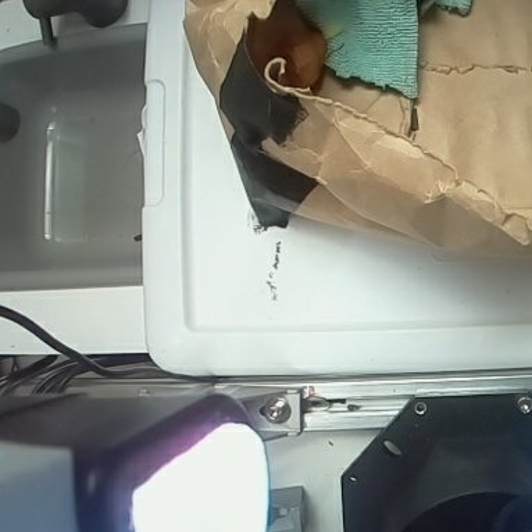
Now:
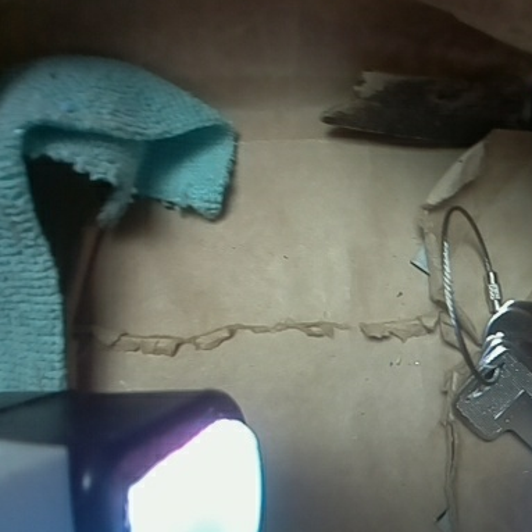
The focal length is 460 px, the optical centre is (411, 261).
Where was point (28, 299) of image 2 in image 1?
[404, 35]
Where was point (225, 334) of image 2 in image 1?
[470, 67]
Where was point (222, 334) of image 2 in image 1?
[469, 67]
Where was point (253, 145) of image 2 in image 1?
out of view
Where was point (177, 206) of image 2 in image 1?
[449, 7]
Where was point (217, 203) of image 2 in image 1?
[468, 6]
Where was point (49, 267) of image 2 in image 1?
[416, 21]
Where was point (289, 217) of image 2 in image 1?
[499, 15]
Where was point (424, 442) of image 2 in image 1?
out of view
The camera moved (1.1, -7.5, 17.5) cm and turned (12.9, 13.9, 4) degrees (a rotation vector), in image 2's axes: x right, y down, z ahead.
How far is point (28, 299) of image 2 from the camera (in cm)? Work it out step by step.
In image 1: (404, 35)
Lens distortion: too large to triangulate
Estimated depth ≈ 9.8 cm
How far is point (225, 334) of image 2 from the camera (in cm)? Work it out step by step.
In image 1: (470, 67)
Lens distortion: small
With the camera's turn undone = (470, 67) rotated by (-12.9, -13.9, -4) degrees = (348, 181)
Disparity in y = 181 − 334 = -153 px
Pixels from centre = 181 − 261 = -80 px
Depth = (focal length × move down − pixels from centre × move ahead) ÷ disparity = (460 × (-7.5) − (-80) × 17.5) ÷ (-153) = (-3450 − (-1400)) ÷ (-153) = -2050 ÷ (-153) = 13.4 cm
